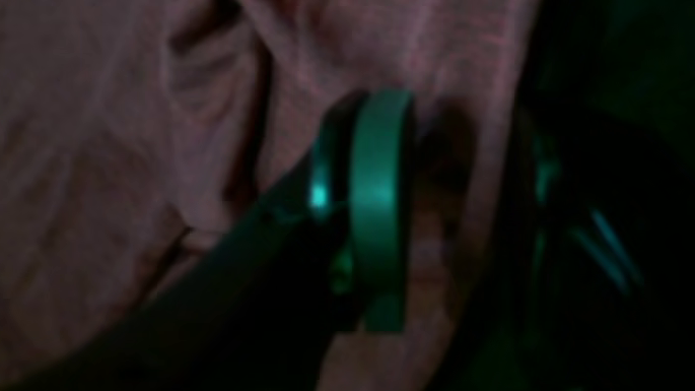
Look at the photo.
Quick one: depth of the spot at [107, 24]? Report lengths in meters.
Estimated at 0.216 meters.

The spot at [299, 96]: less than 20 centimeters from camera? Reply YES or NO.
YES

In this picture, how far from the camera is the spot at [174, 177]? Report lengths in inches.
Roughly 7.7 inches from the viewpoint.

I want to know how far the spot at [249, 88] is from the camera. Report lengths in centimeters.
Roughly 15.9 centimeters from the viewpoint.

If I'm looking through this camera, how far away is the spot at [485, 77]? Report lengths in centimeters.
The depth is 10.2 centimeters.

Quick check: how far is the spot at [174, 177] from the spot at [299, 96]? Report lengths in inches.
My estimate is 2.8 inches.

